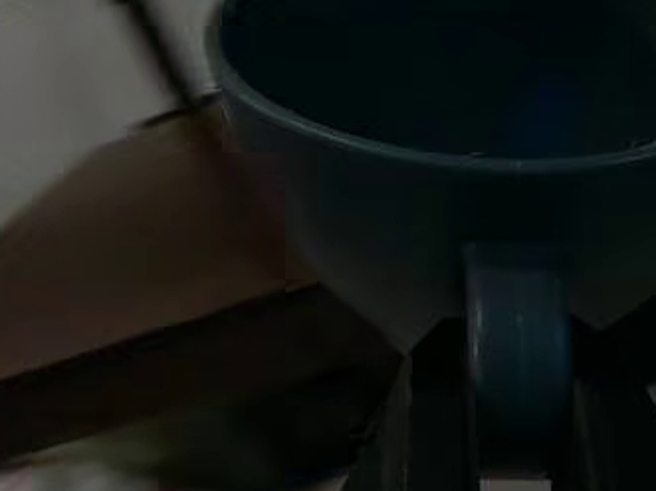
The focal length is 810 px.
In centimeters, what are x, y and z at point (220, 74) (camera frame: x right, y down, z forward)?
(-1.6, -2.7, 12.7)

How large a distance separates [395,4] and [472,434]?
12.0 cm

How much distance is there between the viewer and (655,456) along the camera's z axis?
75 millimetres

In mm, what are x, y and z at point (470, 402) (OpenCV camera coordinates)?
(15, 17, 85)

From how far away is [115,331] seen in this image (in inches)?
18.52

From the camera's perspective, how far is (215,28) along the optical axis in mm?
142

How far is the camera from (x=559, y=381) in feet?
0.282

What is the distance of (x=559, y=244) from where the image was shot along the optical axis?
0.103m

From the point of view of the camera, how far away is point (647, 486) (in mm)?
71

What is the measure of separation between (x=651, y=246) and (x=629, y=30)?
0.073m

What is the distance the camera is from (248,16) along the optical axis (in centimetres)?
15.1

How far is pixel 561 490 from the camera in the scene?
0.288 ft

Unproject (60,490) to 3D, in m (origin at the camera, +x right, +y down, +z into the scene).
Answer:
(-0.354, 0.326, 1.116)

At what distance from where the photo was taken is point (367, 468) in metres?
0.085

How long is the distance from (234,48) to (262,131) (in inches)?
1.34
